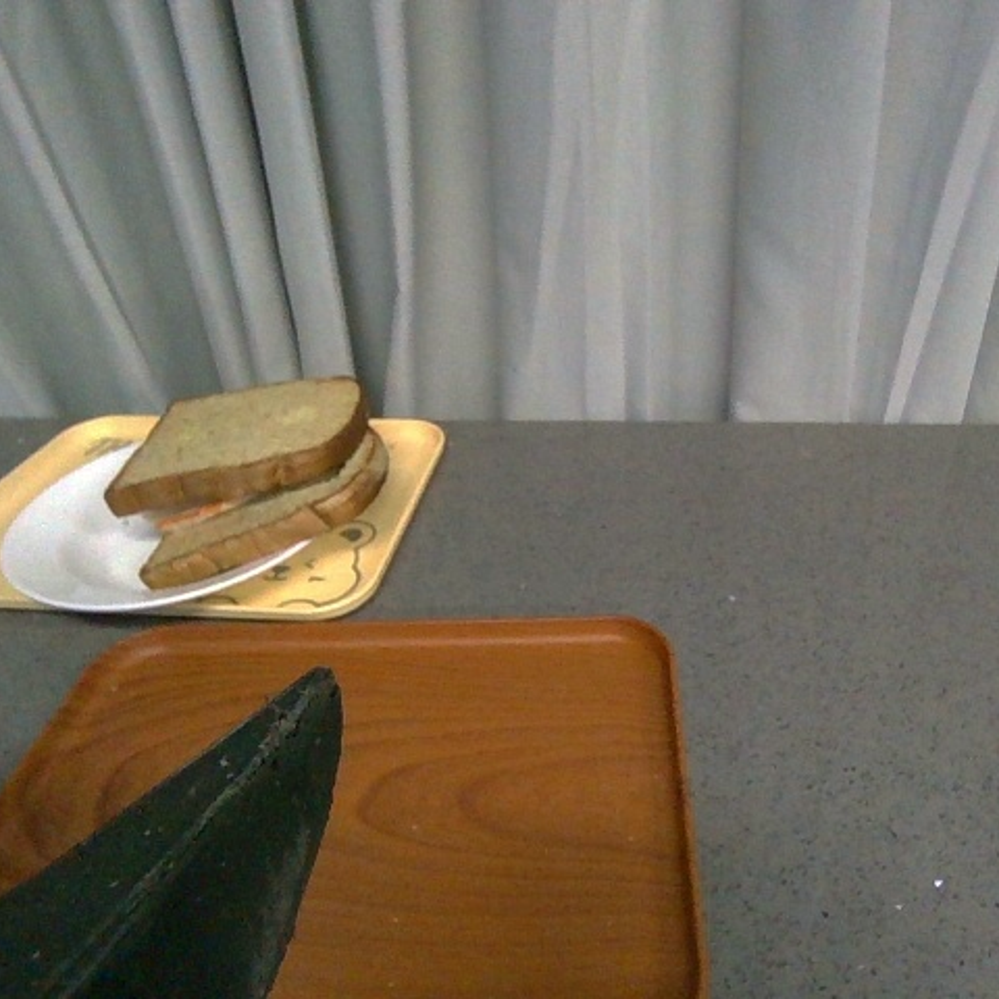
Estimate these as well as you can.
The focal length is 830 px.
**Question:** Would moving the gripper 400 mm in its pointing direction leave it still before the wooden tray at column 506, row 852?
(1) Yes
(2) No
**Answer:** 2

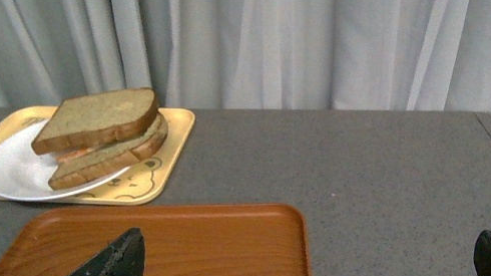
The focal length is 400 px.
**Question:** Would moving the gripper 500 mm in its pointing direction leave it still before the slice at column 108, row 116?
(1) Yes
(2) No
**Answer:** 2

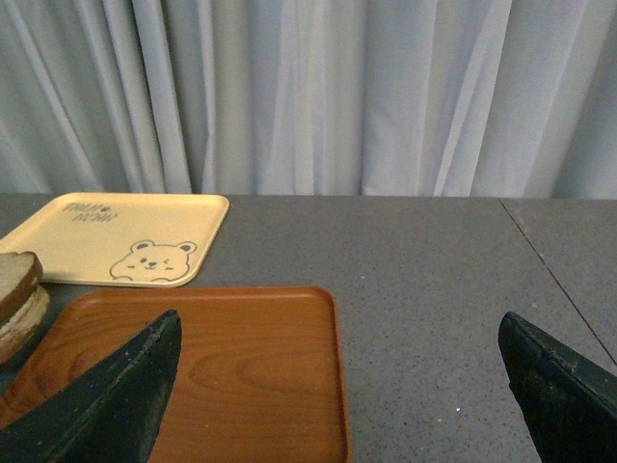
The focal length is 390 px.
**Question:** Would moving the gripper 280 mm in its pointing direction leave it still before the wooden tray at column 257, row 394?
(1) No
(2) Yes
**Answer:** 1

